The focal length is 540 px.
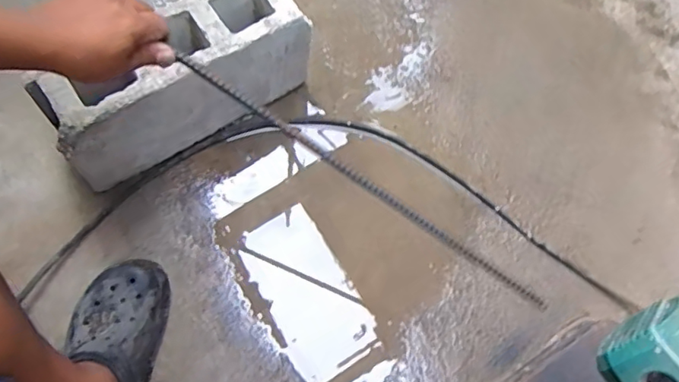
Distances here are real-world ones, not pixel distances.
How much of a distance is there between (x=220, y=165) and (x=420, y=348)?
0.426m

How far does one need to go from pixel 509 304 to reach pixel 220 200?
479mm

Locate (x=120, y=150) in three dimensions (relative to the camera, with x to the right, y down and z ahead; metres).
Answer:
(-0.316, -0.058, 0.774)

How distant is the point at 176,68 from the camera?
72.6cm

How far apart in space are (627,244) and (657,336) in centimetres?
48.8

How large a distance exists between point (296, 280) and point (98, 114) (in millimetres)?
369

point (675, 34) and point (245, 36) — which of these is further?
point (675, 34)

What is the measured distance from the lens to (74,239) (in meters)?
0.806

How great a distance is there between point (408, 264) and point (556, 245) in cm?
24.0

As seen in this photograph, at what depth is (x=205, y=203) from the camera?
2.823ft

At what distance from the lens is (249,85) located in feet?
2.794

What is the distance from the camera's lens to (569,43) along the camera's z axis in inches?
41.33

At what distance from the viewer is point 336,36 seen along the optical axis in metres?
1.006

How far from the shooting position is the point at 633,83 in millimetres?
1024

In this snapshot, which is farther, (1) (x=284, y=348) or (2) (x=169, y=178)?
(2) (x=169, y=178)

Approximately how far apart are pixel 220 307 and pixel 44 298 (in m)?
0.247

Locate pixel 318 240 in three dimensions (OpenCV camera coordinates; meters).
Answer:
(-0.033, 0.078, 0.856)

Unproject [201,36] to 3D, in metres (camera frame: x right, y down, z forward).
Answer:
(-0.202, -0.227, 0.786)

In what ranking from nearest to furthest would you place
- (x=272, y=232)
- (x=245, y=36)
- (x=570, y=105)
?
1. (x=245, y=36)
2. (x=272, y=232)
3. (x=570, y=105)

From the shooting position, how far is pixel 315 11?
1035mm

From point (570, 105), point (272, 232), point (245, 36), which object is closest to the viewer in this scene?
point (245, 36)

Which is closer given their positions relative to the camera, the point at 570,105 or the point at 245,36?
the point at 245,36

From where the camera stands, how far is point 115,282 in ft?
2.429
